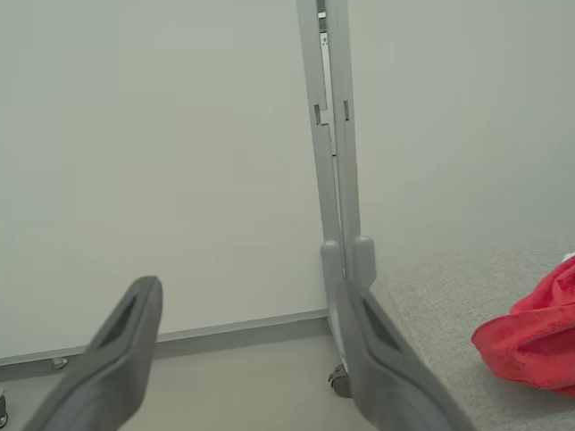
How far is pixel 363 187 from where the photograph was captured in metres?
0.867

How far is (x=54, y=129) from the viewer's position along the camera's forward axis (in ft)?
2.538

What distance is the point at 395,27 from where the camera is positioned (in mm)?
783

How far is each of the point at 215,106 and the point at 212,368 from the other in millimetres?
544

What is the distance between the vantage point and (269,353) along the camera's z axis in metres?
0.946

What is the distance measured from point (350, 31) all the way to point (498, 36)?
24.9 cm

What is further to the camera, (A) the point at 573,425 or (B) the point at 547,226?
(B) the point at 547,226

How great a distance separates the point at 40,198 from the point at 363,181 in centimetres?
62.7

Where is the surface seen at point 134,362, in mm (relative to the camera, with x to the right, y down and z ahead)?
(-31, 30, 83)

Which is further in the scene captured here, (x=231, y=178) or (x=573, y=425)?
(x=231, y=178)

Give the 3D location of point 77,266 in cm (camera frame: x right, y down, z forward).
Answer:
(-43.8, 10.5, 86.3)

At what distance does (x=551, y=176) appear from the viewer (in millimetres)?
888

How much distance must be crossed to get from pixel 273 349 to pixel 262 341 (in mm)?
40

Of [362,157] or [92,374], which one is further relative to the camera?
[362,157]

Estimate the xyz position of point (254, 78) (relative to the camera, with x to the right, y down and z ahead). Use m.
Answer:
(-0.059, -0.241, 0.791)

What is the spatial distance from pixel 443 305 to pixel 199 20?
1.967 feet

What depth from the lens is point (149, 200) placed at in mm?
838

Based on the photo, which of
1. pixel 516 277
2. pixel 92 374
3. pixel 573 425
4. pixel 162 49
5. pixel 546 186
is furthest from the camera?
pixel 546 186

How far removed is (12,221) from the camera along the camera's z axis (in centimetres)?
81.7

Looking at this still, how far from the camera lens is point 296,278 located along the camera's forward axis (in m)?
0.924

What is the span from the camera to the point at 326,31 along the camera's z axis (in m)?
0.780

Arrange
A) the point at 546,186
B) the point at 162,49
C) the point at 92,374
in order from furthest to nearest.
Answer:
1. the point at 546,186
2. the point at 162,49
3. the point at 92,374

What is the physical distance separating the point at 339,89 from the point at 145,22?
35.3 centimetres
